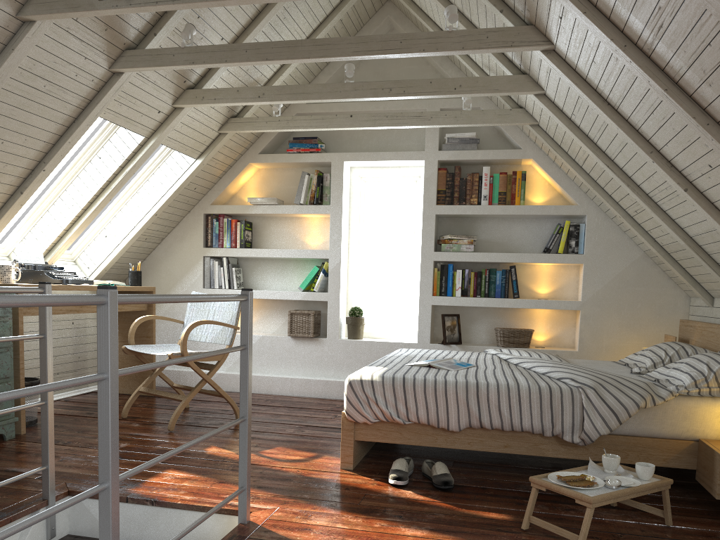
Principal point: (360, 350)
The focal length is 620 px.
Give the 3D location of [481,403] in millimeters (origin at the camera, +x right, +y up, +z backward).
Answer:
(520, -227, -2653)

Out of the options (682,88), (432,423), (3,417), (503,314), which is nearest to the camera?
(682,88)

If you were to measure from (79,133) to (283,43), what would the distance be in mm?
1198

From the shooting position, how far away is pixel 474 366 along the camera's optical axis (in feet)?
10.2

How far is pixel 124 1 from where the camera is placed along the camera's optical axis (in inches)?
92.9

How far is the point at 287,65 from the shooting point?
4119 mm

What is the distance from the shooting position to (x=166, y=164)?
4.38 meters

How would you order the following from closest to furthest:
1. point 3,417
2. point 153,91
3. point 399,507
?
point 399,507 < point 3,417 < point 153,91

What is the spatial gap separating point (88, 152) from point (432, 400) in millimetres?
2650

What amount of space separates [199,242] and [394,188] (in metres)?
1.60

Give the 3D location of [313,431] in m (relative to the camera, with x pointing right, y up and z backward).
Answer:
(-0.27, -0.47, -3.61)

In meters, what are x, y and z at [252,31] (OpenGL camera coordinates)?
(-0.62, 1.83, -3.54)

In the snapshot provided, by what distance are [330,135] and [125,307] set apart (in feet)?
6.63

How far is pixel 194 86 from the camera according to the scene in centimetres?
365

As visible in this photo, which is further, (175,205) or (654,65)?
(175,205)

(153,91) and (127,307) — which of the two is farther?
(127,307)

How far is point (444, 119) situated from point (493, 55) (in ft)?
2.13

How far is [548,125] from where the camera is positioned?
11.9ft

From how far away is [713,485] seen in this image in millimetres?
2337

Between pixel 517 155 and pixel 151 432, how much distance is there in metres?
3.02

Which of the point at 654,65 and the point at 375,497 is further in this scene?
the point at 375,497

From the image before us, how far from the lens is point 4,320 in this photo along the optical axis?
3140mm

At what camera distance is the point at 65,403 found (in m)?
4.19
